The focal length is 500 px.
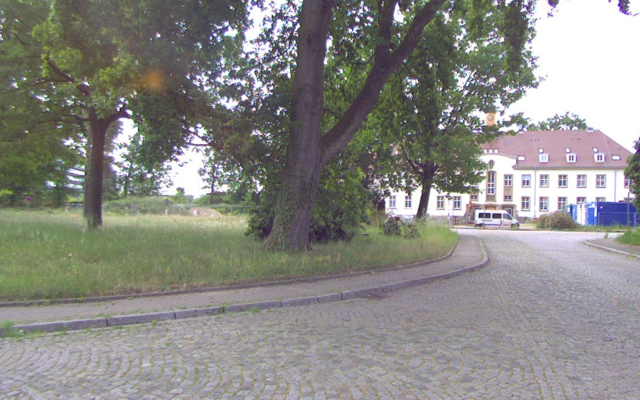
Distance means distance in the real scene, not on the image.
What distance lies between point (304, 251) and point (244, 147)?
187 inches

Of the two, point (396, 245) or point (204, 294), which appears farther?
point (396, 245)

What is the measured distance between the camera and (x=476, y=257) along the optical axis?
17034mm

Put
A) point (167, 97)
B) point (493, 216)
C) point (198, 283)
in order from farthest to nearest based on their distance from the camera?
1. point (493, 216)
2. point (198, 283)
3. point (167, 97)

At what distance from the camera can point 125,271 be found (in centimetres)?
1000

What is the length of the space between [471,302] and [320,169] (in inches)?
403

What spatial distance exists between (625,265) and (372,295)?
32.1ft

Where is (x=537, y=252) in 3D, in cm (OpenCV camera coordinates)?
(891, 205, 2012)

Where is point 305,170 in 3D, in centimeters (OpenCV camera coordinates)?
(-42, -84, 1463)

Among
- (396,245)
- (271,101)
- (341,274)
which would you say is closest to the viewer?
(341,274)

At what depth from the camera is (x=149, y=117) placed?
868cm

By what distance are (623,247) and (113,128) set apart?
4509cm

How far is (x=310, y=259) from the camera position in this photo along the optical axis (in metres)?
12.2

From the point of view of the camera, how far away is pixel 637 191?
24.7m

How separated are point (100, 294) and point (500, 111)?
1490 inches

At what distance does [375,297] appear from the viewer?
384 inches

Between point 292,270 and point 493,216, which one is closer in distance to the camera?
point 292,270

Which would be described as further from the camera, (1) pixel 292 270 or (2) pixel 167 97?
(1) pixel 292 270

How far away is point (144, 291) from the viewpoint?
8.83 meters

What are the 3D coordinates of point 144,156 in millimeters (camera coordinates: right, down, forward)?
(-2993, -712, 8527)

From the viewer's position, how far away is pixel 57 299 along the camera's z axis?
26.4 ft

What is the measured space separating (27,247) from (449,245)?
15.5 m

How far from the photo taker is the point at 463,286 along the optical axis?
1048cm
